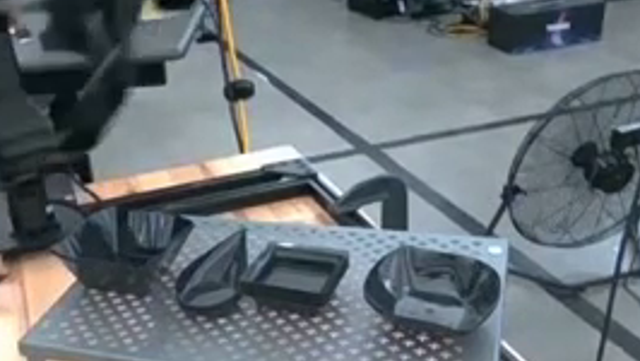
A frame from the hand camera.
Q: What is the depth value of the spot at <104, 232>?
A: approximately 58 centimeters
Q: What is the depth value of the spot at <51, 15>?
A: approximately 58 centimeters
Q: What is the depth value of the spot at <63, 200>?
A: approximately 98 centimeters
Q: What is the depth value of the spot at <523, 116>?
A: approximately 362 centimeters
